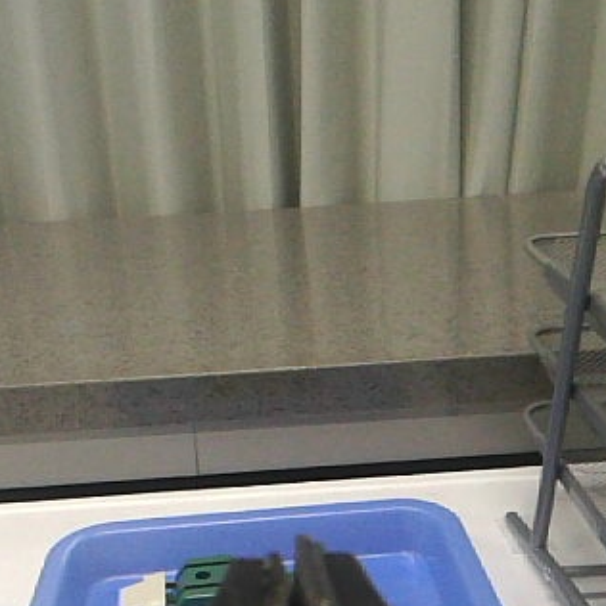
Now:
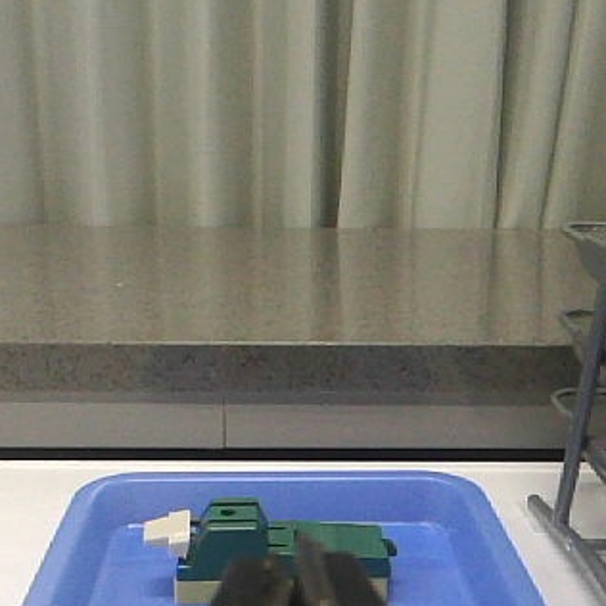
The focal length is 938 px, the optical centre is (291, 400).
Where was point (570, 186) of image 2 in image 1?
[535, 149]
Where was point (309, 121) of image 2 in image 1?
[264, 100]
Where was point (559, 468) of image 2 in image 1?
[535, 481]
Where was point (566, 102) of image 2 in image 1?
[526, 62]
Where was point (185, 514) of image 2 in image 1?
[160, 578]
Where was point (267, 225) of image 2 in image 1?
[229, 208]
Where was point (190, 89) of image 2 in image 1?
[138, 74]
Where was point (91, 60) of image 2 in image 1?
[32, 51]
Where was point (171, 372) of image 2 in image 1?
[138, 407]
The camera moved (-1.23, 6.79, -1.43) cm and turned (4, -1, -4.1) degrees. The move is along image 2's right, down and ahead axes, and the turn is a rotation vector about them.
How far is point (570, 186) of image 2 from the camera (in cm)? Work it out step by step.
Same point in image 1: (535, 149)
Lens distortion: small
Corrected for the turn = (535, 149) rotated by (-4, 1, 4.1) degrees = (564, 235)
Shift in y = 235 - 186 = 49 px
Pixels from centre = 235 - 400 = -165 px
Depth = (focal length * move down - pixels from centre * move ahead) / shift = (938 * 6.79 - (-165) * (-1.43)) / 49 = (6369.02 - 235.95) / 49 = 6133.07 / 49 = 125.2 cm
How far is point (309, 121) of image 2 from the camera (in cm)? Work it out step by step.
Same point in image 1: (264, 100)
Lens distortion: small
Corrected for the turn = (264, 100) rotated by (-4, 1, 4.1) degrees = (300, 170)
Shift in y = 170 - 121 = 49 px
Pixels from centre = 170 - 400 = -230 px
Depth = (focal length * move down - pixels from centre * move ahead) / shift = (938 * 6.79 - (-230) * (-1.43)) / 49 = (6369.02 - 328.9) / 49 = 6040.12 / 49 = 123.3 cm
